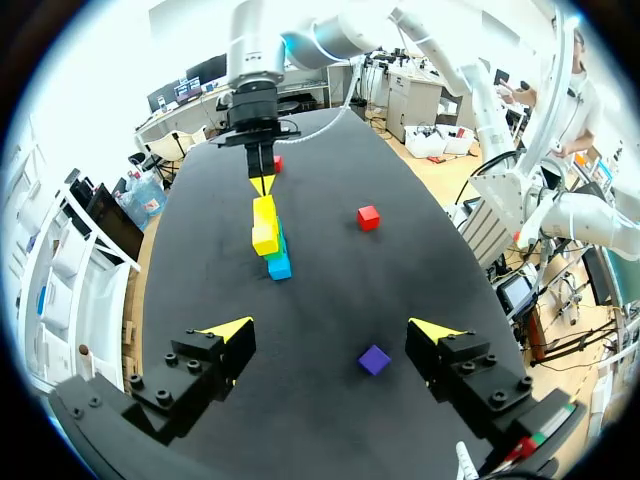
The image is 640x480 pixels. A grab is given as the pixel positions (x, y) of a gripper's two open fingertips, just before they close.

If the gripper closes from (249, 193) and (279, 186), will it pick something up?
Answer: No

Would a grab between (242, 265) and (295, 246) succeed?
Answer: No

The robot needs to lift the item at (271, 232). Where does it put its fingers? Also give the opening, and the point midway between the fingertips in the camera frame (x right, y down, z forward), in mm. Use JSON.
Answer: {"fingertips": [[249, 221], [290, 223]], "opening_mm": 73, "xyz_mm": [-98, -35, 329]}

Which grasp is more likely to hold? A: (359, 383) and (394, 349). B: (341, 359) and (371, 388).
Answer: A

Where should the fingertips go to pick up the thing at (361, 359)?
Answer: [[357, 374], [385, 348]]

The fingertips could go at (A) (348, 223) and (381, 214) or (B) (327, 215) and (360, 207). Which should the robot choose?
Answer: A

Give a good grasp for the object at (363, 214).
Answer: [[349, 223], [382, 215]]

